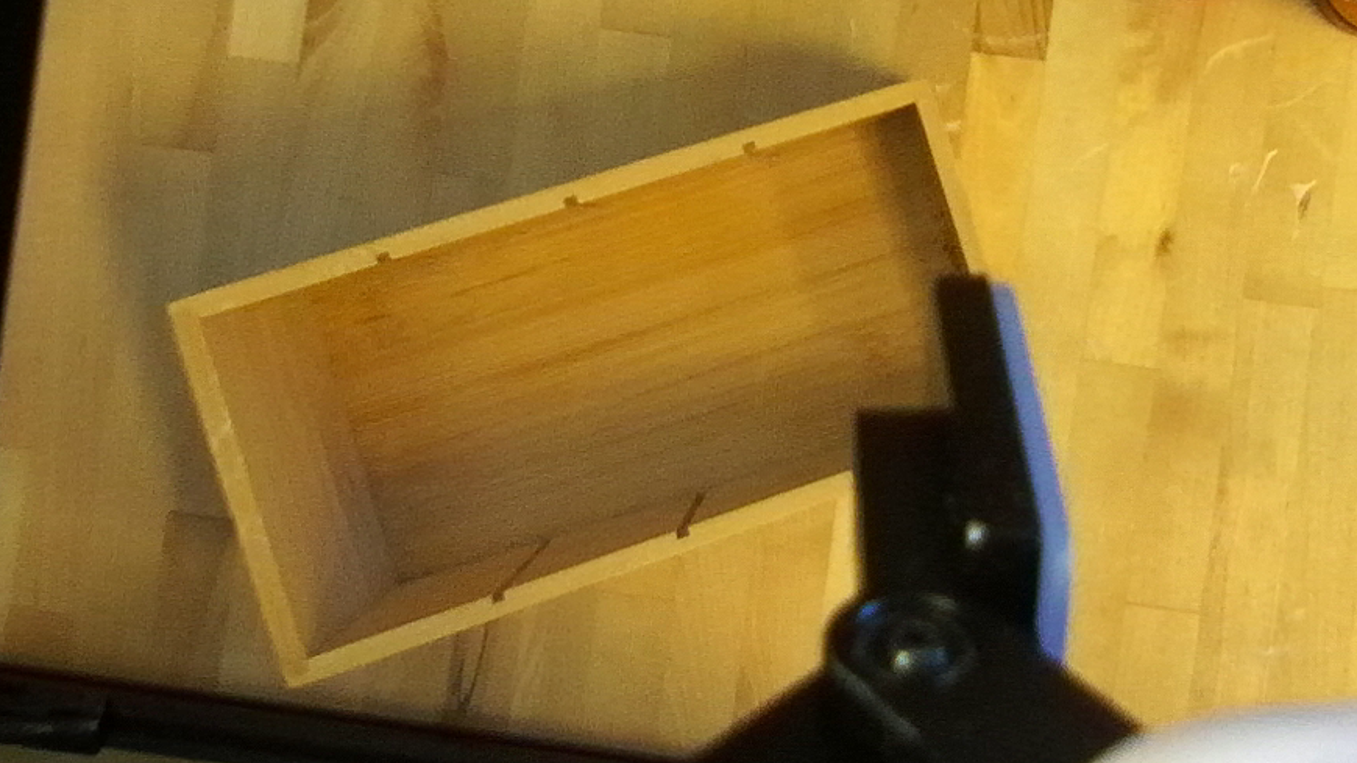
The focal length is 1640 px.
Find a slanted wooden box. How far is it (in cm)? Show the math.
Location: (545, 389)
Endpoints: (227, 496), (968, 264)
Span in the image = sqrt((968 - 227)^2 + (496 - 264)^2) = 776 px
Actual span ≈ 26.7 cm
Depth = focal length * actual span / span in the image = 1640 * 26.7 / 776 = 56.4 cm
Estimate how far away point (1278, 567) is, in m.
0.612
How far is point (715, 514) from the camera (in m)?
0.549
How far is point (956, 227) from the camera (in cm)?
55.2
